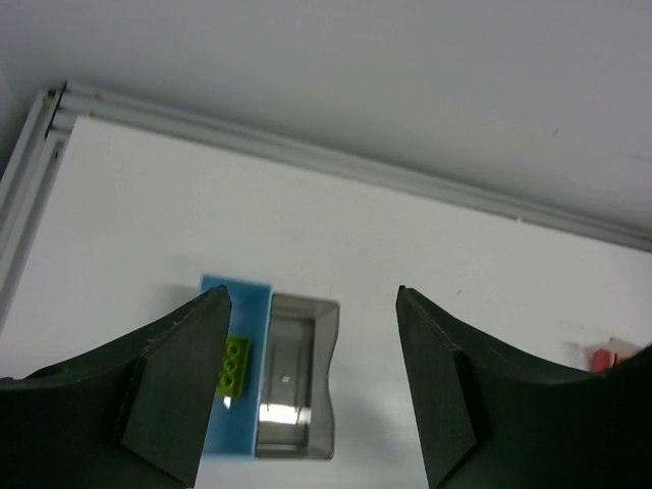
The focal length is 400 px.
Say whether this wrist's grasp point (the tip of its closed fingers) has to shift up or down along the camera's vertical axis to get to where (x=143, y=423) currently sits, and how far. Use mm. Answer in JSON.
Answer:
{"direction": "down", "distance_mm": 17}

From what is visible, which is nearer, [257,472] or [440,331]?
[440,331]

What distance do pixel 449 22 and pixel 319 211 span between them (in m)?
0.277

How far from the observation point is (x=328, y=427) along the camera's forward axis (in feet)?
1.502

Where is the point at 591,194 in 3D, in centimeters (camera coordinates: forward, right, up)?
(74.9, 49.5, 9.6)

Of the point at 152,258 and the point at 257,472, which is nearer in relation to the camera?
the point at 257,472

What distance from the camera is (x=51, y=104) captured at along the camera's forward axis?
0.493 m

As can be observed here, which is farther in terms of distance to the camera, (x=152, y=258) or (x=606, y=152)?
(x=606, y=152)

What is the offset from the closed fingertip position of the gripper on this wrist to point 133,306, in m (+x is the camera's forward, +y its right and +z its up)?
(0.282, -0.206, -0.048)

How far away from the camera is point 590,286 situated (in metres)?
0.714

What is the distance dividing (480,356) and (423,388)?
0.032 meters

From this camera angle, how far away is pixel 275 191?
1.799 feet

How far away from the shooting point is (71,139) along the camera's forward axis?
1.541 feet

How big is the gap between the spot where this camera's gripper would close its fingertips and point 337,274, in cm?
38.8

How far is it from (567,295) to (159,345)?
74.8 cm

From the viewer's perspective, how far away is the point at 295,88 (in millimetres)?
525

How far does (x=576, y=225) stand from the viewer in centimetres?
77.7

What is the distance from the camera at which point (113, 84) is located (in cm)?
51.8

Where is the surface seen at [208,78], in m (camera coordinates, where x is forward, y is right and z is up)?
(0.511, -0.156, 0.214)

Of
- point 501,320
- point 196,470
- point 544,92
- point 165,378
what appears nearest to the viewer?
point 165,378

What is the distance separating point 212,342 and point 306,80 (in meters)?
0.458

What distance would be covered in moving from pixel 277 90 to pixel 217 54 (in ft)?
0.286

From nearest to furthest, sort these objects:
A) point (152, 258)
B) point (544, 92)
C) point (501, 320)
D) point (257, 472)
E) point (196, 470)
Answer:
1. point (196, 470)
2. point (257, 472)
3. point (152, 258)
4. point (544, 92)
5. point (501, 320)

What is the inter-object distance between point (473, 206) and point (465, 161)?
0.079 m

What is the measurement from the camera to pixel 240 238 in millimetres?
505

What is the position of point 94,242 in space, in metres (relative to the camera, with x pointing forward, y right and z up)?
(0.439, -0.261, 0.002)

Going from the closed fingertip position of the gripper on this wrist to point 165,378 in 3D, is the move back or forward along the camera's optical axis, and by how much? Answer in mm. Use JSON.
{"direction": "back", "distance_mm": 59}
